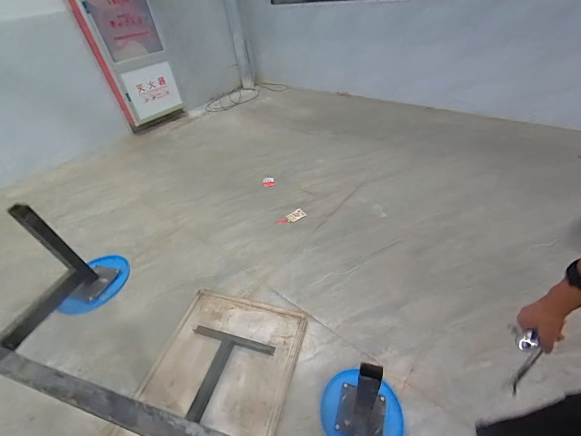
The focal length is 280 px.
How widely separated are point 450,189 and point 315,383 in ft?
5.25

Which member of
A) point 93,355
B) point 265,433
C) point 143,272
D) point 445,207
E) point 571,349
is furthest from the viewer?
point 445,207

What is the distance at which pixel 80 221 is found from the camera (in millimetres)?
2059

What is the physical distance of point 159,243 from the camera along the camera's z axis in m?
1.91

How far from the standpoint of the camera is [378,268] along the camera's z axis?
1544mm

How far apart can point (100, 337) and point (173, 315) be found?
0.34 meters

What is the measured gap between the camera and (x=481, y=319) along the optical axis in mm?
1281

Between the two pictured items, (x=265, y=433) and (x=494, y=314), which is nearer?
(x=265, y=433)

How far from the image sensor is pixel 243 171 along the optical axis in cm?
238.9

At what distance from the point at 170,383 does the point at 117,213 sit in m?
1.45

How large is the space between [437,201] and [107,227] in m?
2.36

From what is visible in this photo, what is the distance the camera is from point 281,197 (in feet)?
6.73

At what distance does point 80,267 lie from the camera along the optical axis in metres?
1.09

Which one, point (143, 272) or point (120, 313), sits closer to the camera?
point (120, 313)

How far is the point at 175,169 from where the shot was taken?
237.5cm

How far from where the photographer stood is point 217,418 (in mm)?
1027

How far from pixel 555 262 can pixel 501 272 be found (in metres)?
0.30

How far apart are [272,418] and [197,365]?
384mm

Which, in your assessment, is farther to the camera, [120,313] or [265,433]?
[120,313]

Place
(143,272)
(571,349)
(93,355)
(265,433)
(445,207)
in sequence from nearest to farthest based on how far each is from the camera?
(265,433) → (571,349) → (93,355) → (143,272) → (445,207)

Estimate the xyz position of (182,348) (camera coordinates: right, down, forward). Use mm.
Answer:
(-490, 589, 1252)

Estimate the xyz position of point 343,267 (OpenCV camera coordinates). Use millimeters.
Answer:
(298, 275, 1551)

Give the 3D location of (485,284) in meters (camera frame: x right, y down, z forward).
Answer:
(0.994, 0.338, 1.411)
